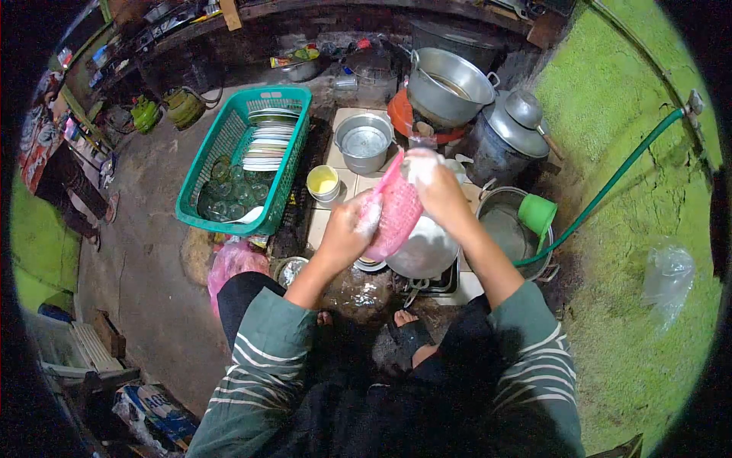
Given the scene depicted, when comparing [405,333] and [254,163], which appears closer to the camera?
[405,333]

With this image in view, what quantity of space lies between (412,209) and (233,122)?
910 mm

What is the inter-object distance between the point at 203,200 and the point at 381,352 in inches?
32.72

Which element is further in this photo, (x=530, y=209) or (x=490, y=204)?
(x=490, y=204)

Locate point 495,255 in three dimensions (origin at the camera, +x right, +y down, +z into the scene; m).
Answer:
(0.162, 0.042, 0.275)

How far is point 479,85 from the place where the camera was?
68.6 centimetres

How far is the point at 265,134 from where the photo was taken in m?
0.782

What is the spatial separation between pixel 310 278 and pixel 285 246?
1.983 feet

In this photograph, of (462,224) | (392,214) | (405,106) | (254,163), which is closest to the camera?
(462,224)

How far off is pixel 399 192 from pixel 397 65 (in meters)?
1.154

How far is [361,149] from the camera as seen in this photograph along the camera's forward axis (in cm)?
92.2

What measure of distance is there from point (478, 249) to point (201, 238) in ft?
3.466

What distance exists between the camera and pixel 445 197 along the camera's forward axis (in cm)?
30.1

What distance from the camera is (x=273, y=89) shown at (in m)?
0.804

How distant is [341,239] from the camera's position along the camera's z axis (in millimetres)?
302

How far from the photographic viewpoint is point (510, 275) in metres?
0.268

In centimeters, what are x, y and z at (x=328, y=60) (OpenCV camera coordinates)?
(-25.5, -97.1, 114.0)

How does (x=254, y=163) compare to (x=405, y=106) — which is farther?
(x=405, y=106)

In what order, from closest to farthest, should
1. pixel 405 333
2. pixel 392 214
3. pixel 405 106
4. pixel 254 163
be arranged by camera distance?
pixel 392 214, pixel 405 333, pixel 254 163, pixel 405 106

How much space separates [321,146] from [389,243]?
0.791 m

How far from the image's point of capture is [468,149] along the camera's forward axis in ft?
2.997

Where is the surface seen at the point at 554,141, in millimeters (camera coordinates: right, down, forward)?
(733, -329, 683)

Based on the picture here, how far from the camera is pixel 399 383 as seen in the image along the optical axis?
65.3 centimetres
